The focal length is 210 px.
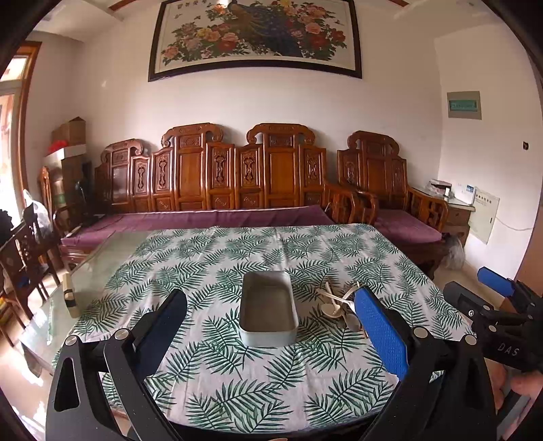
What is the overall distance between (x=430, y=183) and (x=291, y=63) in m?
1.697

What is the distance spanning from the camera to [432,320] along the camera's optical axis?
404 mm

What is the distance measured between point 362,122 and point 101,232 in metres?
2.214

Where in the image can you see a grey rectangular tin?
(268, 308)

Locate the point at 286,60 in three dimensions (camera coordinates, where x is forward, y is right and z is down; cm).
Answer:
(124.0, 11.9, -135.0)

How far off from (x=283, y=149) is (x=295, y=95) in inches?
18.33

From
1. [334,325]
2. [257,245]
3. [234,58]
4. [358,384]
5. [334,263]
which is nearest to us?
[358,384]

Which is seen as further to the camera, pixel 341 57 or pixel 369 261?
pixel 341 57

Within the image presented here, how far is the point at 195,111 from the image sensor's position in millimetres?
1384

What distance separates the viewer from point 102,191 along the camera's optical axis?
145.2 cm

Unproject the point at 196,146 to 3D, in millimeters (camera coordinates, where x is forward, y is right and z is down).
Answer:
(1452, -580, -656)

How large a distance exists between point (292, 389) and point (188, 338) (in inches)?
9.83

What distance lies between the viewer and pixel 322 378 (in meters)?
0.316

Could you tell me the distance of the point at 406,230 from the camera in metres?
1.146

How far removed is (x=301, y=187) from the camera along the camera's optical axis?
155.9cm

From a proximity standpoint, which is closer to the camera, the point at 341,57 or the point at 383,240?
the point at 383,240

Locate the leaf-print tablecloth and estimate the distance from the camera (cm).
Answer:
(237, 383), 30.8 cm

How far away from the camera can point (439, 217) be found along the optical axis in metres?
1.200

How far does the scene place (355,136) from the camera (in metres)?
1.491
